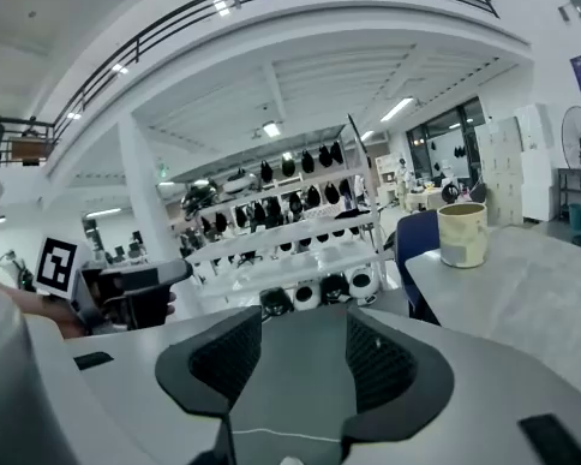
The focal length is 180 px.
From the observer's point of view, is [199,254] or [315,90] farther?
[315,90]

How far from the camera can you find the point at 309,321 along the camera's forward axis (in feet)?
4.930

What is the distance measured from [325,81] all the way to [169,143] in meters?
2.668

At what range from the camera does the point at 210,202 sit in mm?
1705

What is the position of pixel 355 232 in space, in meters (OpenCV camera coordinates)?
(0.772, 0.004, 2.069)

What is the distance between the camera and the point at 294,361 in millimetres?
1119

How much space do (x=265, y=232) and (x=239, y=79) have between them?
6.182ft

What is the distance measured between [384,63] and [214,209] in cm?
297.2

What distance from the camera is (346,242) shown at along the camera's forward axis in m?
2.081

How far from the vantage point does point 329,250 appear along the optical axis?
6.548 ft

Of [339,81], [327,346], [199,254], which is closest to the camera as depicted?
[327,346]

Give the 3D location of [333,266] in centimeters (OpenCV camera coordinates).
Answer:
(38.7, 31.0, 162.2)

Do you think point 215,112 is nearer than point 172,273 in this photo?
No

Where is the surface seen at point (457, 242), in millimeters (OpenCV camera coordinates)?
(552, 39, 468)

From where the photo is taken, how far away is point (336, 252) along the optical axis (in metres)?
1.877

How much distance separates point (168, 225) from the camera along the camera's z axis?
1.700 m

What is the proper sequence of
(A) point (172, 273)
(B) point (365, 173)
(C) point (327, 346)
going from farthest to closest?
(B) point (365, 173), (C) point (327, 346), (A) point (172, 273)

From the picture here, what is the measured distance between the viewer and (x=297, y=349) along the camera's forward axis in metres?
1.227

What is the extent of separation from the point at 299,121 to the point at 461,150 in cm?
404.7

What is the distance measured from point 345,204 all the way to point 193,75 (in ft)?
6.381

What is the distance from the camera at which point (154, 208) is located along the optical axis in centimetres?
156.5

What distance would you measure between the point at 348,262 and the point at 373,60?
2.673 metres

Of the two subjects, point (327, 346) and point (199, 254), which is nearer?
point (327, 346)
